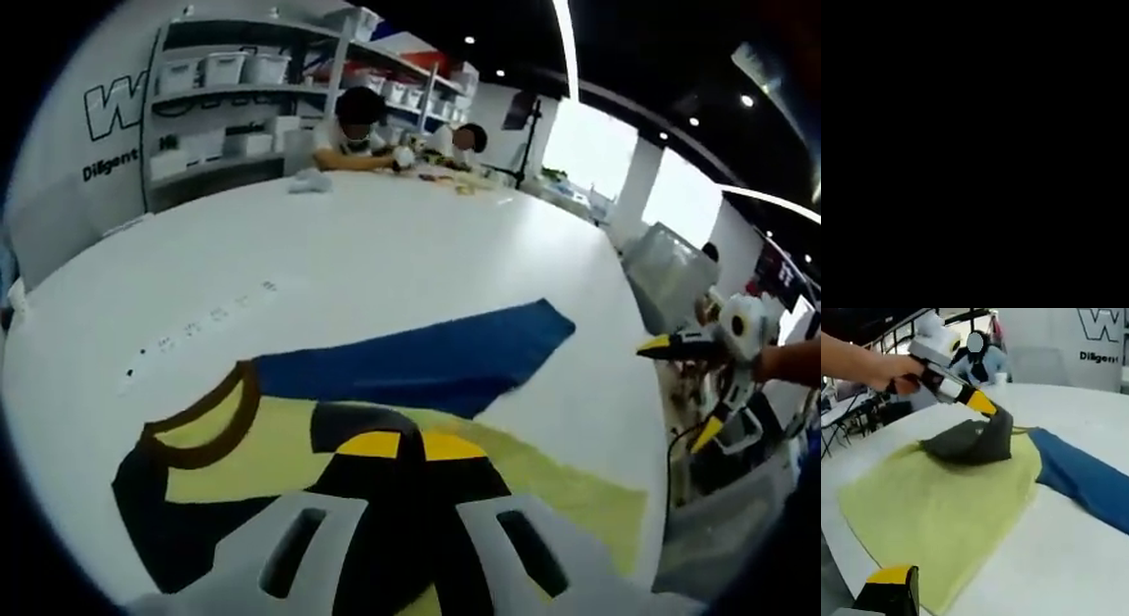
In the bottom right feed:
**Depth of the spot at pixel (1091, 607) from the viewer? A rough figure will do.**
13 centimetres

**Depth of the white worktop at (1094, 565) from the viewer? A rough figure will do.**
16 centimetres

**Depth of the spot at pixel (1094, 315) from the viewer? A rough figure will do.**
180 centimetres

